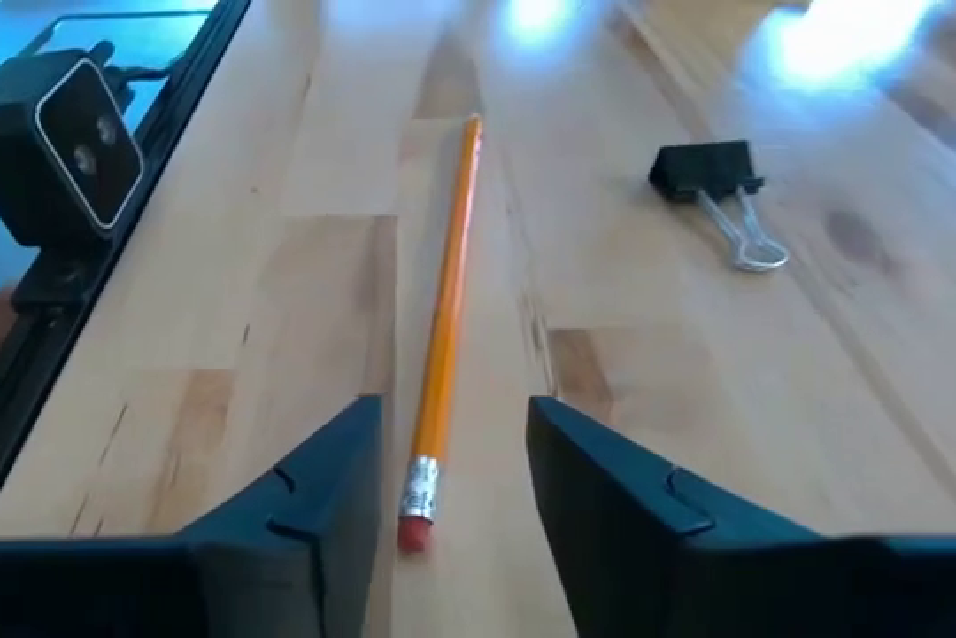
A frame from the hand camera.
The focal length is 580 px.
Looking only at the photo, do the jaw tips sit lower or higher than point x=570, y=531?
higher
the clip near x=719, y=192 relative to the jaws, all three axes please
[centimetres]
right 9.9 centimetres / up 2.7 centimetres / forward 11.1 centimetres
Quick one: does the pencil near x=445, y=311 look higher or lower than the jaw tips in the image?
higher
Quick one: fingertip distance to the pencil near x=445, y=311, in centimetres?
about 6.4 centimetres
